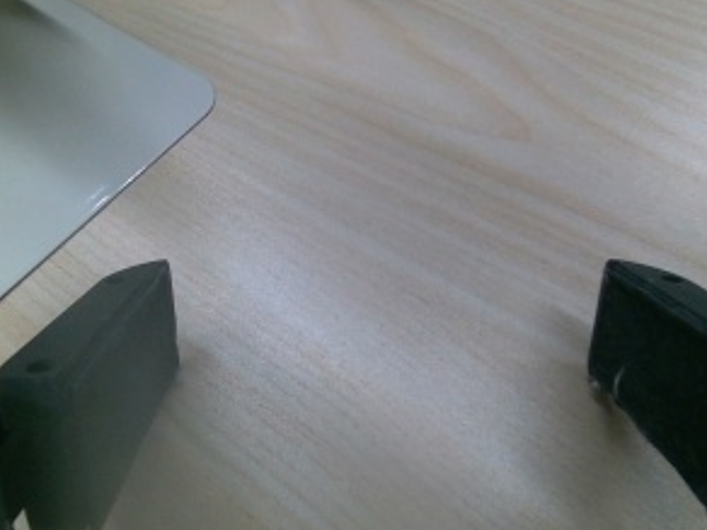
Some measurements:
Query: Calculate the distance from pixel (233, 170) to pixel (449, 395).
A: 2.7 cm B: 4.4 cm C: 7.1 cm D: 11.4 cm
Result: C
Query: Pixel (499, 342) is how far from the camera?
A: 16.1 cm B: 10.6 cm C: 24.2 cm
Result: B
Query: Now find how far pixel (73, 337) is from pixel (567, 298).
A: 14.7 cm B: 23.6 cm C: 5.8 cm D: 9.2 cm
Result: D
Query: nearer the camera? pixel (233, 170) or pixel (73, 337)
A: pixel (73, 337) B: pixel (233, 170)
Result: A
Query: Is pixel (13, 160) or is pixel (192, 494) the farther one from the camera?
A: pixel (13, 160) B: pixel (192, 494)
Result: A
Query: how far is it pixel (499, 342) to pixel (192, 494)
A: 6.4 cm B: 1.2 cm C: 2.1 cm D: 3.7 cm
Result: A
